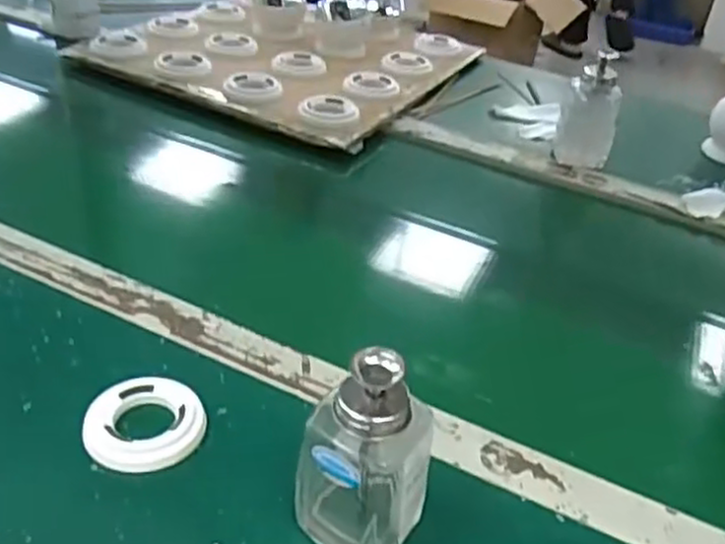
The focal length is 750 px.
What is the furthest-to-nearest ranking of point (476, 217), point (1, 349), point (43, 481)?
point (476, 217)
point (1, 349)
point (43, 481)

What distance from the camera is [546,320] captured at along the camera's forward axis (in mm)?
1050

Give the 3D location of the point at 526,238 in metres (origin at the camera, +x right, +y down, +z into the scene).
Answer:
(0.227, -0.046, 1.037)

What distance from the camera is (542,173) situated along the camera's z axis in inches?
34.45

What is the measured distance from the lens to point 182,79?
97.7 centimetres

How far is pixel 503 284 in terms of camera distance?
1.060m

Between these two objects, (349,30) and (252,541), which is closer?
(252,541)

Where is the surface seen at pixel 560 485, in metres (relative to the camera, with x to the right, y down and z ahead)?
(0.125, 0.134, 0.472)

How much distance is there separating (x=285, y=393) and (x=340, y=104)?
49.5cm

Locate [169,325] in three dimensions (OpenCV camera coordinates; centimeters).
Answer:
(-14.6, 4.1, 57.0)

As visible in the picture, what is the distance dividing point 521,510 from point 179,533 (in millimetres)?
199

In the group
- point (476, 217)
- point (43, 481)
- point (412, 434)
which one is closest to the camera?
point (412, 434)

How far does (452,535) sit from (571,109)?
59.1cm

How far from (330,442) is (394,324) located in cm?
72.7

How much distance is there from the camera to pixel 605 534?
44.5 cm

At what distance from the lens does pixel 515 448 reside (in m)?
0.498

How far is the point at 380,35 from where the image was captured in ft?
3.871

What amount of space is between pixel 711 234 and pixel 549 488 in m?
0.469

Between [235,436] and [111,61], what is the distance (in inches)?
27.22

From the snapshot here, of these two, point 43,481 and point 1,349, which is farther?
point 1,349

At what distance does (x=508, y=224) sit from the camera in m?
1.038

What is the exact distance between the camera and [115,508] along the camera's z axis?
0.432 m
